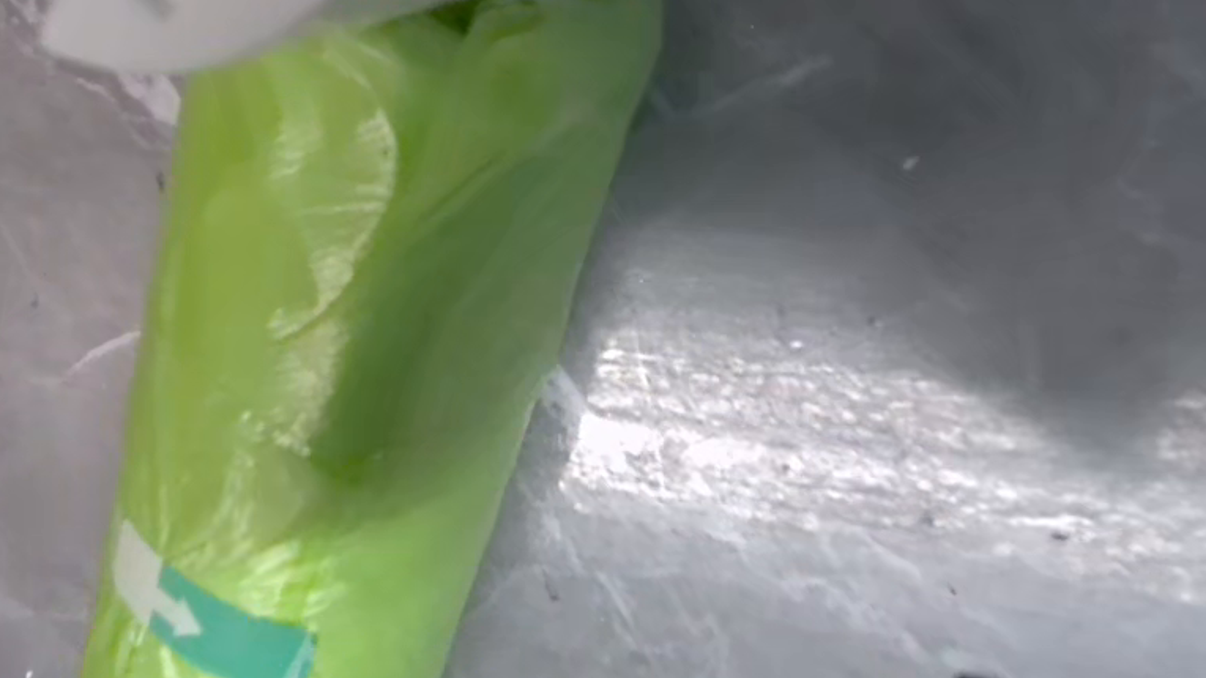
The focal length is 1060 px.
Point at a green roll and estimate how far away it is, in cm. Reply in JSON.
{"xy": [390, 163], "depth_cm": 10.2}
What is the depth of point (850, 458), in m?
0.140
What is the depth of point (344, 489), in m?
0.117
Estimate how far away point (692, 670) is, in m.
0.157
